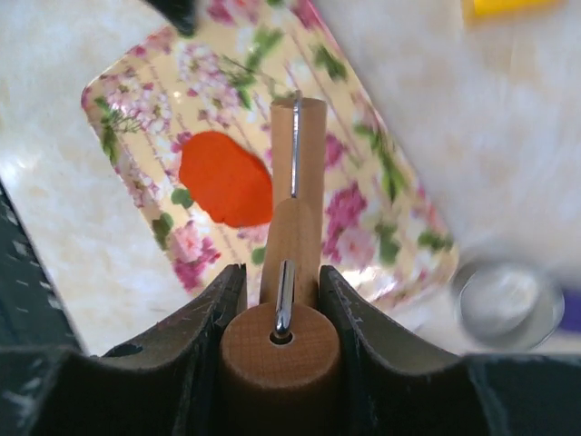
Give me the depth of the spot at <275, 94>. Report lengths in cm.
32.3 centimetres or so.

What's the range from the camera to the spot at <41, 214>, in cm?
Roughly 37.8 centimetres.

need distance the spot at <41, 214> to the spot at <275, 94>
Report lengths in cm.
I'd say 25.5 centimetres.

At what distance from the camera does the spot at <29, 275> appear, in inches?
Approximately 15.2 inches.

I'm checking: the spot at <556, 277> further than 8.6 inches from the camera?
yes

